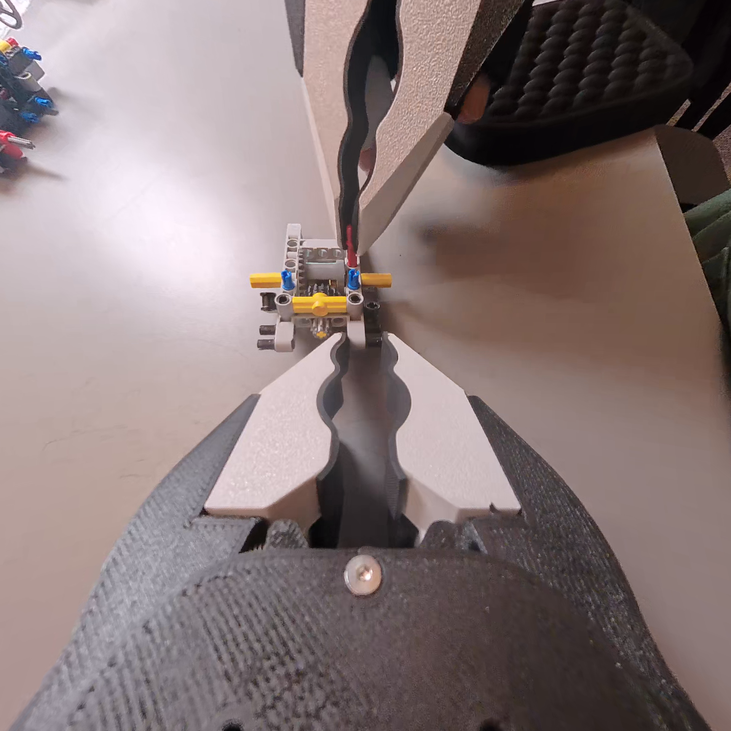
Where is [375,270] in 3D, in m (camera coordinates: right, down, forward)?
(0.006, -0.055, 0.178)

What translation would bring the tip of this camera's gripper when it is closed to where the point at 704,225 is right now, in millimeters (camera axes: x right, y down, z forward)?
(238, -84, 62)

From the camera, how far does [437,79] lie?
10.3cm

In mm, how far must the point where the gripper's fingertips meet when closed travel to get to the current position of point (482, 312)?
68

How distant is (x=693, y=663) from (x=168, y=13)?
1.755ft

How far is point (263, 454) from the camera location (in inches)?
2.99

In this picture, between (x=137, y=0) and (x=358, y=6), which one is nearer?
(x=358, y=6)

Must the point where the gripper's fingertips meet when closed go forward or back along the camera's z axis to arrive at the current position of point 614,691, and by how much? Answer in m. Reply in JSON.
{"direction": "back", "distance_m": 0.113}

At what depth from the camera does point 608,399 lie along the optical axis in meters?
0.152

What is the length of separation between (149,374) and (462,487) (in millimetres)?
163

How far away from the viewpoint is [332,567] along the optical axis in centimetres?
5.1

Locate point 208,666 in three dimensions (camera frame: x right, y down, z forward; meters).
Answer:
(-0.021, 0.040, 0.041)

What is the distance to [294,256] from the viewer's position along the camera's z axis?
0.160 m

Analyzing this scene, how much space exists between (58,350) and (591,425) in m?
0.275

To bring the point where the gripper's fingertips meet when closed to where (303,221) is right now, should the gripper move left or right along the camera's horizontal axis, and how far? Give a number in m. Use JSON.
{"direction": "left", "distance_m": 0.039}

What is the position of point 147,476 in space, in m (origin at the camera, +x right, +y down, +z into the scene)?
(-0.101, 0.052, 0.142)

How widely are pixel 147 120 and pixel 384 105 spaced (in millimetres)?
190

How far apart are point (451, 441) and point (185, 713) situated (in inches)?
2.57

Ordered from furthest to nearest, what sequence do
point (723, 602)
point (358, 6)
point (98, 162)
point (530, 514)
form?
point (98, 162) → point (723, 602) → point (358, 6) → point (530, 514)

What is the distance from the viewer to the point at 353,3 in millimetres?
103

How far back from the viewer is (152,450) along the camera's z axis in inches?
5.75

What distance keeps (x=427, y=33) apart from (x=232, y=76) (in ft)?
0.719

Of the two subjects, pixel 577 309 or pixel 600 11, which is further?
pixel 600 11

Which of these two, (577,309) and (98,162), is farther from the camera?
(98,162)

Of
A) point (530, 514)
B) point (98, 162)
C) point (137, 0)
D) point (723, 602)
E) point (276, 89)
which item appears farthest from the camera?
point (137, 0)

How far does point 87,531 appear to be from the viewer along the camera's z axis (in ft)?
0.442

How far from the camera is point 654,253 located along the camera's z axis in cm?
17.9
